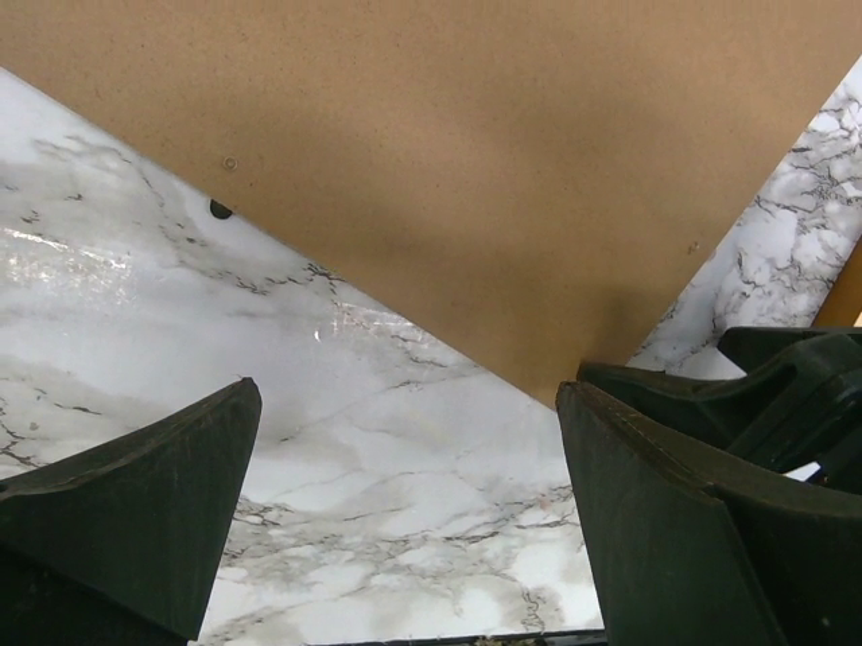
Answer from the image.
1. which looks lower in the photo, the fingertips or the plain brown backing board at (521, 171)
The fingertips
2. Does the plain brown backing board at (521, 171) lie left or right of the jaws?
Right
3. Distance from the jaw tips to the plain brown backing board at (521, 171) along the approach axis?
97 mm
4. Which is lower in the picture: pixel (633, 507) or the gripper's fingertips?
Pixel (633, 507)
